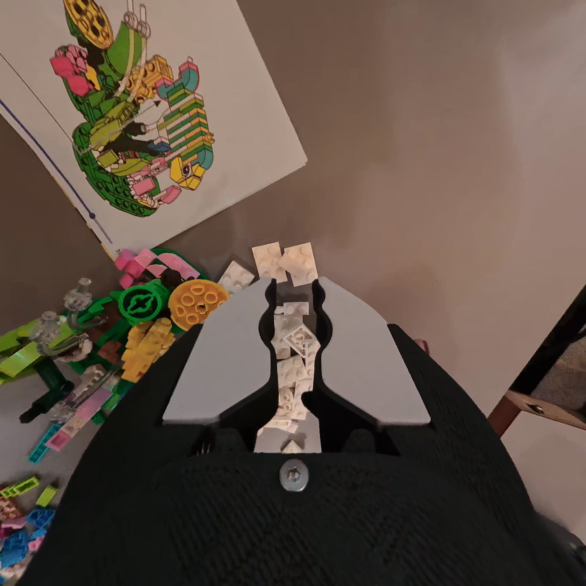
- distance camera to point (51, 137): 14 cm
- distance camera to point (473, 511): 4 cm
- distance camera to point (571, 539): 21 cm
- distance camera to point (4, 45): 12 cm
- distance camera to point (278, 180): 14 cm
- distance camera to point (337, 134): 14 cm
